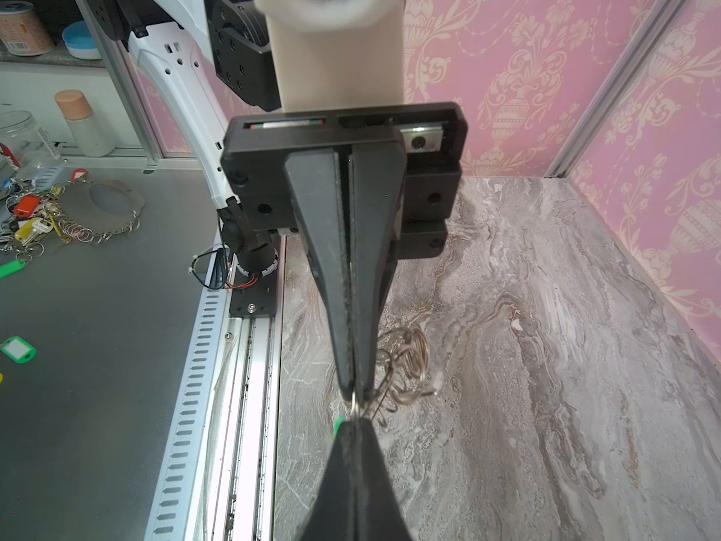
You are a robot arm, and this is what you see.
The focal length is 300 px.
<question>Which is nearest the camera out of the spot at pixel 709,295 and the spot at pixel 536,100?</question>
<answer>the spot at pixel 709,295</answer>
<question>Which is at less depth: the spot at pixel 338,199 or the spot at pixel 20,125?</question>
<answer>the spot at pixel 338,199</answer>
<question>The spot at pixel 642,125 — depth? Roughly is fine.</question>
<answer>65 cm</answer>
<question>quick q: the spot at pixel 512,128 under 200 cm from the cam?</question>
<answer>yes</answer>
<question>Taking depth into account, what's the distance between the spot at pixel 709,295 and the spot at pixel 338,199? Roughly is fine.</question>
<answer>77 cm</answer>
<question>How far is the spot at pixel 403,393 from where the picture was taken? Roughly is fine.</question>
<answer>43 cm</answer>
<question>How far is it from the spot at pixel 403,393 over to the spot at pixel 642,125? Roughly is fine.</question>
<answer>73 cm</answer>
